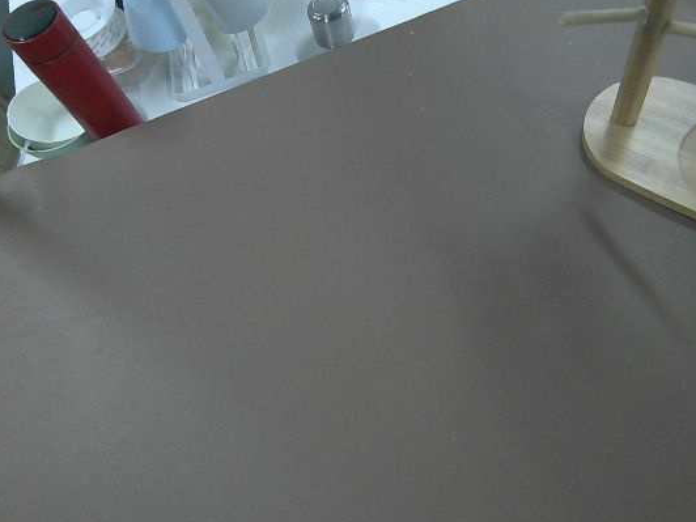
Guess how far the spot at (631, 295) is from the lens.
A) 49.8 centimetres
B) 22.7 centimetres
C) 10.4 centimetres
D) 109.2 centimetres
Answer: A
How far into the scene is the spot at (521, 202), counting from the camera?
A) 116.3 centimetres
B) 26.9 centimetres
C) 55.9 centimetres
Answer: C
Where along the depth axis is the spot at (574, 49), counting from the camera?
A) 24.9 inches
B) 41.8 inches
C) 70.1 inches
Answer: A
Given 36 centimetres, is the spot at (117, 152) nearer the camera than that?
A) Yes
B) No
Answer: B
